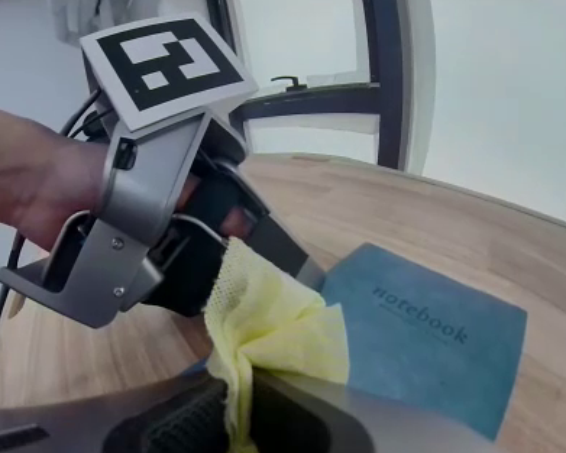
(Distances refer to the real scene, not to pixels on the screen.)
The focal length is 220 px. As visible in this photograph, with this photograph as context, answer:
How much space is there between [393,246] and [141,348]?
24.8 cm

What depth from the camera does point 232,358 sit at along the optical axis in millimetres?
85

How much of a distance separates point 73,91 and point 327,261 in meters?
2.262

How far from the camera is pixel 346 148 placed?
91.0cm

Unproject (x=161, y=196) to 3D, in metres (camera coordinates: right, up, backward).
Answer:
(-0.042, 0.012, -0.069)

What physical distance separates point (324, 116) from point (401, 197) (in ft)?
2.342

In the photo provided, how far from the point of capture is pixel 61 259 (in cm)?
7.1

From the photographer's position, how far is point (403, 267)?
174 millimetres

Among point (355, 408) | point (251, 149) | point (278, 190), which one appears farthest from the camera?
point (251, 149)

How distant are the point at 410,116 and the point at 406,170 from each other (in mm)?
191

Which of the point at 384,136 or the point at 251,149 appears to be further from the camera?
the point at 251,149

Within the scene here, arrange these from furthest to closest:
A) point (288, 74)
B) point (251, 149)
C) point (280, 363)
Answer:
1. point (251, 149)
2. point (288, 74)
3. point (280, 363)

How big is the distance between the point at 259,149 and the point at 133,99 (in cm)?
130.9

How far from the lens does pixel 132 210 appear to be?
0.067 m

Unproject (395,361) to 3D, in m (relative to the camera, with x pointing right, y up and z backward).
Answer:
(0.068, -0.074, -0.107)

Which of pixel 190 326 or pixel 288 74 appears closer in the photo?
pixel 190 326

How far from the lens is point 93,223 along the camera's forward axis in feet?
0.255

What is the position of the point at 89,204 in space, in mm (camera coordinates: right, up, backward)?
(-84, 13, -74)

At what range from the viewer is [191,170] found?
9.7 cm

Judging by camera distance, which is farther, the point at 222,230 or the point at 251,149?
the point at 251,149

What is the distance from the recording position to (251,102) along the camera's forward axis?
3.741 feet

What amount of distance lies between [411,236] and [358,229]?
0.197ft

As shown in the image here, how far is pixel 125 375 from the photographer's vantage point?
0.340 feet
